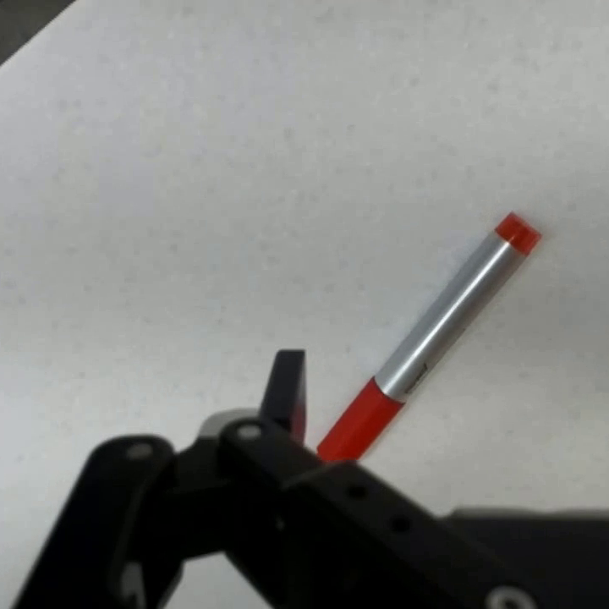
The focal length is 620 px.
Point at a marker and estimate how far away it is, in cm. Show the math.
Position in the image: (489, 267)
Edge pixels: (411, 330), (442, 355)
Span in the image = sqrt((442 - 411)^2 + (355 - 330)^2) = 40 px
True span ≈ 1.7 cm
Distance from the camera = focal length * true span / span in the image = 620 * 1.7 / 40 = 26.4 cm
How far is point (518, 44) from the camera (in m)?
0.224
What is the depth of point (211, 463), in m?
0.113
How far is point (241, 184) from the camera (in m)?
0.239
